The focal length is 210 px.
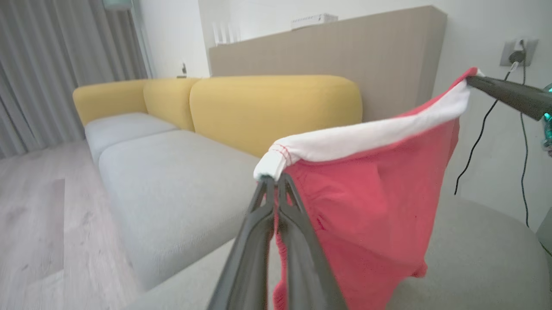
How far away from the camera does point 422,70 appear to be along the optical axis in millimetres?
746

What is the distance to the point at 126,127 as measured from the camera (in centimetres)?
161.0

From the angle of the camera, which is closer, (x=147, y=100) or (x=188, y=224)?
(x=188, y=224)

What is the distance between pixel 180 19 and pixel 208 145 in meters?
1.431

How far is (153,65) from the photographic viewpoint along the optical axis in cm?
270.9

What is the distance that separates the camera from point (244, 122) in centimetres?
106.2

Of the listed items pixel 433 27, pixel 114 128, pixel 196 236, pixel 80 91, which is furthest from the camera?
pixel 80 91

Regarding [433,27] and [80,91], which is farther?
[80,91]

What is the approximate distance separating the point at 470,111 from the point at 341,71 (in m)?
0.566

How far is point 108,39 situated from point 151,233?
3.334 m

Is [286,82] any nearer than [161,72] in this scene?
Yes

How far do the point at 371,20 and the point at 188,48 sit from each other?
166.9 centimetres

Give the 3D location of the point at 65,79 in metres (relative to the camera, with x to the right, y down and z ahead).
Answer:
(-2.598, -1.052, 2.445)

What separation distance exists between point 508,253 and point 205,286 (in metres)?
0.618

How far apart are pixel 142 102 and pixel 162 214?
2234 millimetres

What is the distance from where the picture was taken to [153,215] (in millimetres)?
616

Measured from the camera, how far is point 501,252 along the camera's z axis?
419 millimetres

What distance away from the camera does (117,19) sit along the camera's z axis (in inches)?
103.88

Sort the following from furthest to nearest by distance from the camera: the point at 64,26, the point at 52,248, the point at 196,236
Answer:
the point at 64,26, the point at 52,248, the point at 196,236

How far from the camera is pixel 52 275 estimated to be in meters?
0.827

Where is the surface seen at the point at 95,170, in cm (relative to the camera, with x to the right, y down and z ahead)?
(-156.8, 5.1, 176.3)

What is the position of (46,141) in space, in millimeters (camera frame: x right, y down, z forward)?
(-2859, -291, 2462)

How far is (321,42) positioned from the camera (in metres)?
0.972
